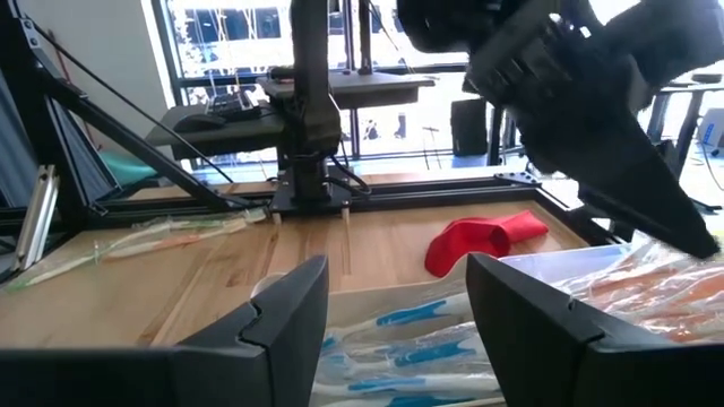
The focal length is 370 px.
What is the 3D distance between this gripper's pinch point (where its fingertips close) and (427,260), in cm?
34.4

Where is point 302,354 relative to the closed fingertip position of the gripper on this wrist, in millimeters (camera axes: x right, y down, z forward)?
(-25, 13, -33)

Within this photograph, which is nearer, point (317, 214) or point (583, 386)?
point (583, 386)

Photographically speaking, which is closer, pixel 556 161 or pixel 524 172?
pixel 556 161

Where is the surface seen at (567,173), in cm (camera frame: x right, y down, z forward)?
(9.7, -1.4, 17.8)

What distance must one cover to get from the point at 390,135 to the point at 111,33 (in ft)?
7.95

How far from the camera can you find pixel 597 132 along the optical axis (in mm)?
172

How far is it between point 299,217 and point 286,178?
0.08m

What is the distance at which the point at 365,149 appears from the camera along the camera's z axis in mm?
3477

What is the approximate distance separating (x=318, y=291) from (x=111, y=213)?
2.093 ft

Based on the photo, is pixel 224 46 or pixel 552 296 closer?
pixel 552 296

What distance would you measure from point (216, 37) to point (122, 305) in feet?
10.99

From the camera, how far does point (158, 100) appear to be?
306.8cm

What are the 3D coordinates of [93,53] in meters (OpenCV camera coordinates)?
(-2.210, -1.186, 2.880)

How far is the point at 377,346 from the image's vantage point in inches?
10.74

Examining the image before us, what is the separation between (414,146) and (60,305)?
3239mm

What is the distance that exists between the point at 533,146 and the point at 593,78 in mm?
40

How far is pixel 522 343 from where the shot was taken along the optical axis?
7.5 cm

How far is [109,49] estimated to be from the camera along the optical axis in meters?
2.88

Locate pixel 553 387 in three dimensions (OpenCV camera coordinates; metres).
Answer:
(0.033, 0.033, 0.065)

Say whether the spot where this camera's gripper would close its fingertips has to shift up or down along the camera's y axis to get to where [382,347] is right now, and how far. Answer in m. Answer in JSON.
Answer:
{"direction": "down", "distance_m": 0.089}

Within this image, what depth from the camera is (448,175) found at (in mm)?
703

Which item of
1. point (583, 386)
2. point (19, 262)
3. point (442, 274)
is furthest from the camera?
point (19, 262)

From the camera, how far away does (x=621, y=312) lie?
0.27 m

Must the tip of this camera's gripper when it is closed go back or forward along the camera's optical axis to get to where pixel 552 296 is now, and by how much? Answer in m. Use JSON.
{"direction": "back", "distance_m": 0.035}

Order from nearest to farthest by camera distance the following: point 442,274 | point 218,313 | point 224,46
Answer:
point 218,313
point 442,274
point 224,46

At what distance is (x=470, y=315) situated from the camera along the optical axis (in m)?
0.25
